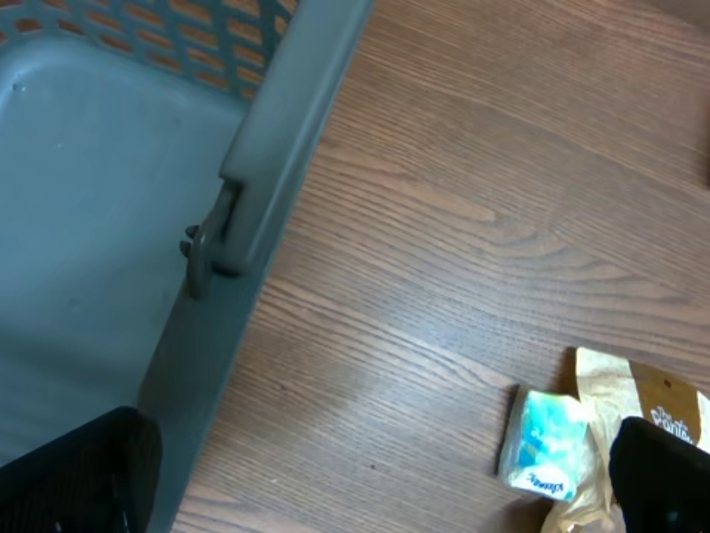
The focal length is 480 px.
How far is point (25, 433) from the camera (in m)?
0.315
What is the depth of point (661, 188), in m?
0.427
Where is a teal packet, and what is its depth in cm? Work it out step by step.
Location: (545, 450)
Endpoints: (536, 491), (557, 396)
Size in pixels = sqrt((557 - 536)^2 + (491 - 396)^2) = 97 px
Physical size: about 7.1 cm
Depth = focal length * physical size / size in pixels = 480 * 7.1 / 97 = 35.1 cm
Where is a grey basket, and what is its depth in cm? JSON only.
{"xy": [88, 102], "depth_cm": 34.8}
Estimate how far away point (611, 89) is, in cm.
43.5
